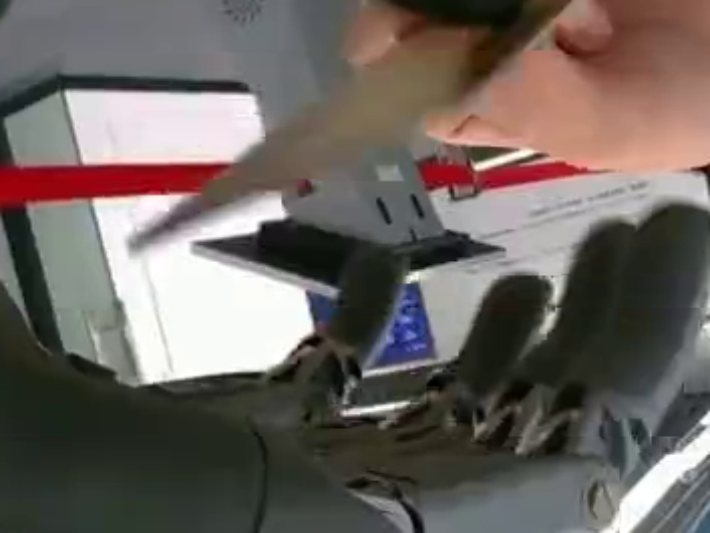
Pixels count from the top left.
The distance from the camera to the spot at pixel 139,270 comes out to 11.5 feet.
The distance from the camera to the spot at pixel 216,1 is 5.1 feet.
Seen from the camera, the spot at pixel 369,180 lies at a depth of 4.8 feet.
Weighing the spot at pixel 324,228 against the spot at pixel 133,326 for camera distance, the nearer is the spot at pixel 324,228.
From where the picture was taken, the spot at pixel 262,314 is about 12.8 feet away.
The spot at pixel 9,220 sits 12.6 feet from the camera.
